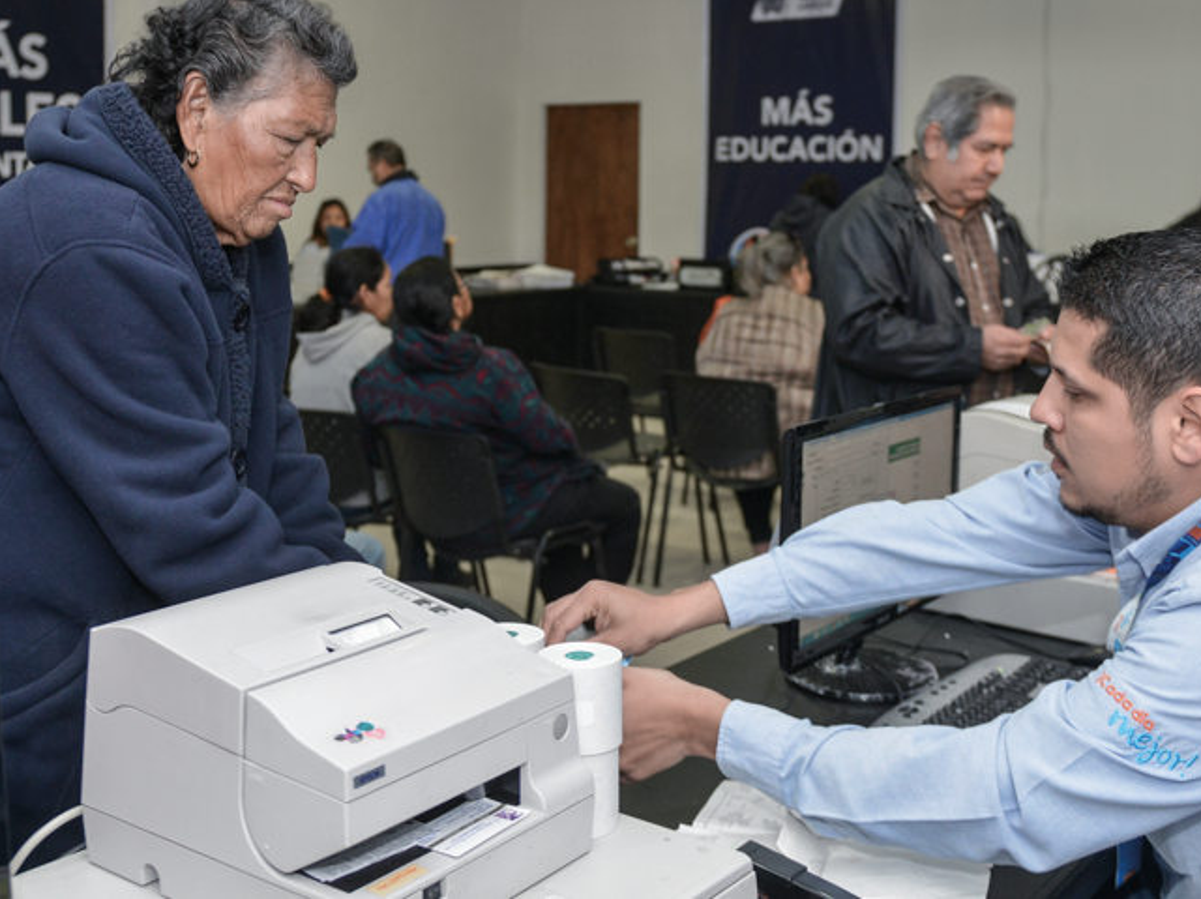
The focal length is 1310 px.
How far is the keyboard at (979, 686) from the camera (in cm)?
177.0
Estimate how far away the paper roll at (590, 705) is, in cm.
108.0
